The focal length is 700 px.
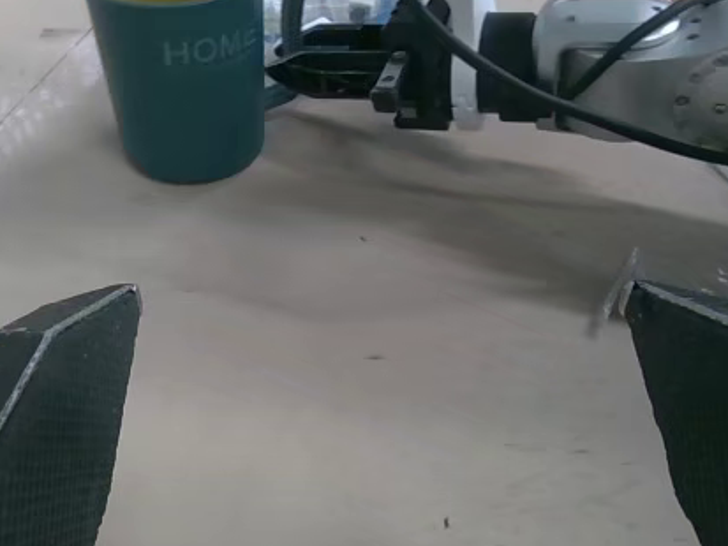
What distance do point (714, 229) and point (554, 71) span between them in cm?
11.2

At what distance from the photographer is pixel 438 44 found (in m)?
0.312

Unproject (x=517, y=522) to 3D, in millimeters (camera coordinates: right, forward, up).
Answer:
(51, 234, -83)

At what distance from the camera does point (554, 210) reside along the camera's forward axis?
0.345m

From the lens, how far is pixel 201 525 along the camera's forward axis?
0.742 feet

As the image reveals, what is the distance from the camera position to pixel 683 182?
365 millimetres

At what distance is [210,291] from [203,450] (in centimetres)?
7.8

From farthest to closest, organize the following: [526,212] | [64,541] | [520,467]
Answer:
[526,212] > [520,467] > [64,541]

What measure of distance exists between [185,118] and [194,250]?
0.063 m

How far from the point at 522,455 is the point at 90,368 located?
0.656ft

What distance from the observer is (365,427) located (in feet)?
0.843

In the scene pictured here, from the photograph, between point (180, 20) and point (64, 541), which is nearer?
point (64, 541)

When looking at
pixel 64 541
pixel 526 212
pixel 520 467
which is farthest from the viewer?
pixel 526 212

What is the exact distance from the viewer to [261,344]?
0.281 m

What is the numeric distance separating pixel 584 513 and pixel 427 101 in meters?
0.196

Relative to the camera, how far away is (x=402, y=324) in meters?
0.292

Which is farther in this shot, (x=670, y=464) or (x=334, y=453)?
(x=334, y=453)

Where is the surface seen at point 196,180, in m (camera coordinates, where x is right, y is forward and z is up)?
(-0.085, 0.347, 0.047)

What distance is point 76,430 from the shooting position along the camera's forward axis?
75 millimetres

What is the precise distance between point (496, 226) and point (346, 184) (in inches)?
3.04

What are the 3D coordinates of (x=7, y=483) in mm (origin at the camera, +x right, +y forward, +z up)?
(-33, 62, -19)

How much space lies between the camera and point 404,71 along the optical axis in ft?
1.079
